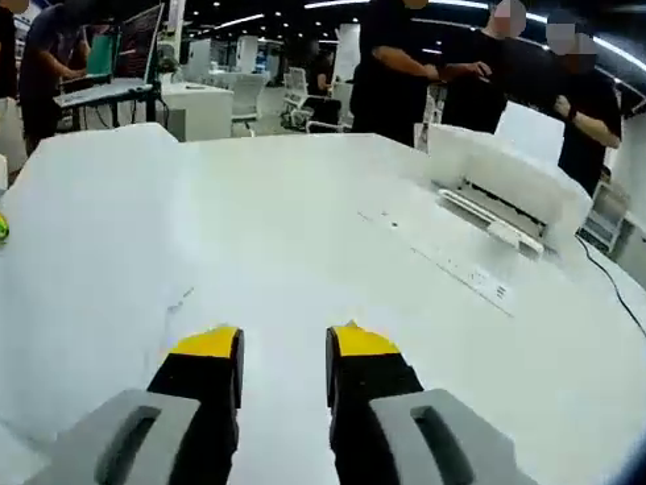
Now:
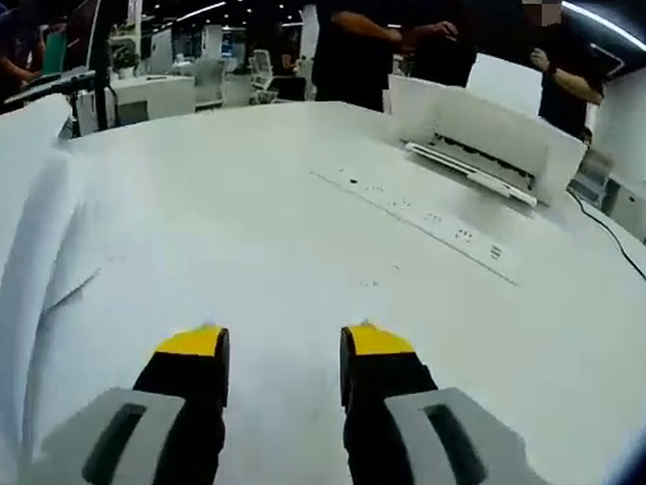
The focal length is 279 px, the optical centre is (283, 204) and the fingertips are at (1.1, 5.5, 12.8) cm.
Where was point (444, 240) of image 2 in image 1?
[460, 278]
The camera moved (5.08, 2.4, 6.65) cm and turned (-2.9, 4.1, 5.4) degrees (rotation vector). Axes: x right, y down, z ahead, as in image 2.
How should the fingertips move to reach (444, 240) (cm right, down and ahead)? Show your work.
Same point in image 1: (460, 278)
Lens distortion: too large to triangulate
Estimated depth ≈ 24.8 cm
Right of the camera ≈ 16.5 cm
Down from the camera ≈ 3.7 cm
From the fingertips = (right, down, depth) − fingertips = (16.5, 3.7, 24.8) − (1.1, 5.5, 12.8) = (15.4, -1.8, 12.0) cm
Would the fingertips close on that exact spot? no
